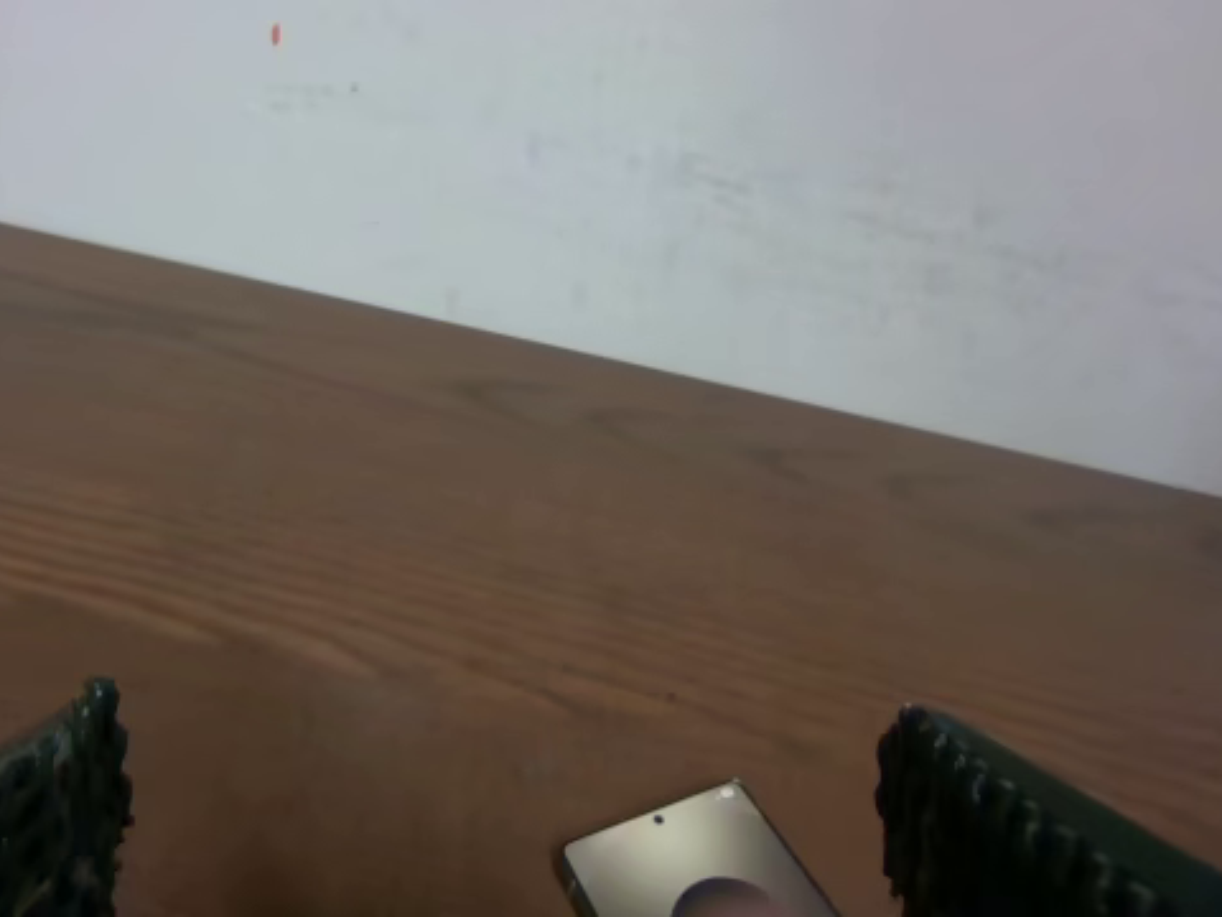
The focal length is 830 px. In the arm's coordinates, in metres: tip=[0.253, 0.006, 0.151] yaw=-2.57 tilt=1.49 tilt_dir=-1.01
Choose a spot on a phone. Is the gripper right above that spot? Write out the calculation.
Phone: at (693, 862)
Going straight down, the gripper lands: below the image
Offset right in the image ≈ 0.091 m
Offset up in the image ≈ 0.099 m
Image right, in the arm's axes = (cos(yaw), sin(yaw)) = (cos(-2.57), sin(-2.57)) = (-0.841, -0.541)
Image up, in the arm's axes = (-sin(yaw), cos(yaw)) = (0.541, -0.841)
Move = offset right * image right + offset up * image up = 0.091 * (-0.841, -0.541) + 0.099 * (0.541, -0.841) = (-0.023, -0.132) m
Target = tip + move = (0.253, 0.006) + (-0.023, -0.132) = (0.230, -0.126) m
Distance to move = sqrt((-0.023)^2 + (-0.132)^2) = 0.134 m
Lined up (within 0.02 m)? 0.134 >= 0.02, so no
